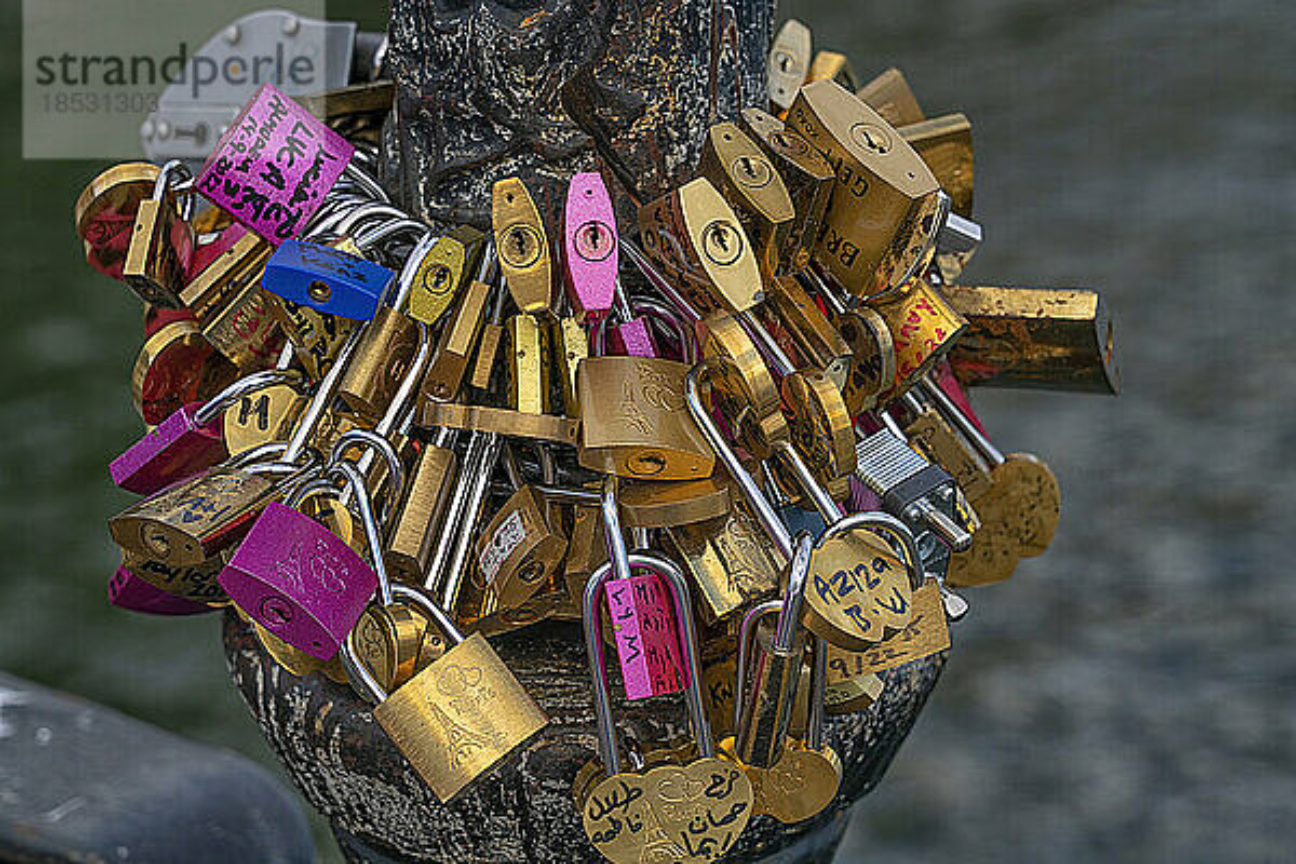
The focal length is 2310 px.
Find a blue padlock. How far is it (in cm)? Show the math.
Pixel: (327, 279)
Edge pixels: (266, 264), (385, 292)
Size in pixels = √((385 - 266)² + (292 - 264)²) = 122 px
Real size ≈ 3.4 cm
Distance from the camera = focal length · real size / size in pixels = 2310 · 3.4 / 122 = 64.4 cm
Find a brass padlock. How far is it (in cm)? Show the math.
Pixel: (452, 707)
Edge pixels: (353, 633), (500, 761)
Size in pixels = √((500 - 353)² + (761 - 633)²) = 195 px
Real size ≈ 5.0 cm
Distance from the camera = focal length · real size / size in pixels = 2310 · 5.0 / 195 = 59.2 cm
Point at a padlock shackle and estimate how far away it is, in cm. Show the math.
Pixel: (601, 668)
Edge pixels: (618, 772), (636, 554)
Size in pixels = √((636 - 618)² + (772 - 554)²) = 219 px
Real size ≈ 5.8 cm
Distance from the camera = focal length · real size / size in pixels = 2310 · 5.8 / 219 = 61.2 cm
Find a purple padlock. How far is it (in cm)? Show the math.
Pixel: (305, 573)
Edge pixels: (286, 640), (335, 467)
Size in pixels = √((335 - 286)² + (640 - 467)²) = 180 px
Real size ≈ 4.7 cm
Distance from the camera = focal length · real size / size in pixels = 2310 · 4.7 / 180 = 60.3 cm
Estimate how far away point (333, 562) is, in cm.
60.0
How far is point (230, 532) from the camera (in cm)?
61.1
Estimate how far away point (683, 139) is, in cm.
67.8
